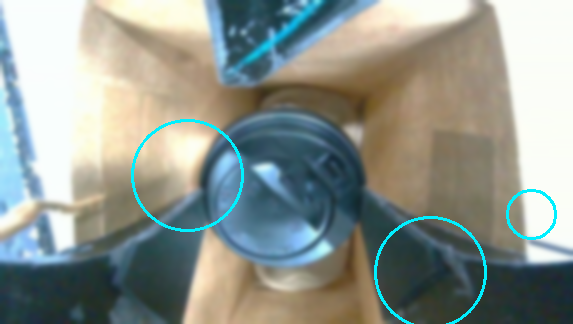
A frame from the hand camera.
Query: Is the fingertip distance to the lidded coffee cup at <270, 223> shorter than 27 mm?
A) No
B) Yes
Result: B)
